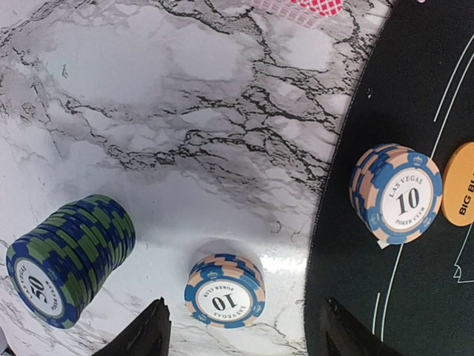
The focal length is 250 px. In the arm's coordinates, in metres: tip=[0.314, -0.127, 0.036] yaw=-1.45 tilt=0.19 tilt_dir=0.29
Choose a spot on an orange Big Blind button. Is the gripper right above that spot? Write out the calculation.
Orange Big Blind button: at (458, 178)
Going straight down, the gripper lands at: (245, 288)
Offset right in the picture ≈ 0.115 m
Offset up in the picture ≈ 0.051 m
Picture right, in the arm's axes = (cos(yaw), sin(yaw)) = (cos(-1.45), sin(-1.45)) = (0.121, -0.993)
Picture up, in the arm's axes = (-sin(yaw), cos(yaw)) = (0.993, 0.121)
Move = offset right × picture right + offset up × picture up = 0.115 × (0.121, -0.993) + 0.051 × (0.993, 0.121) = (0.065, -0.108) m
New position = tip + move = (0.314, -0.127) + (0.065, -0.108) = (0.379, -0.235) m
Length of the move = √(0.065² + (-0.108)²) = 0.126 m
Lined up (within 0.02 m)? 0.126 ≥ 0.02, so no
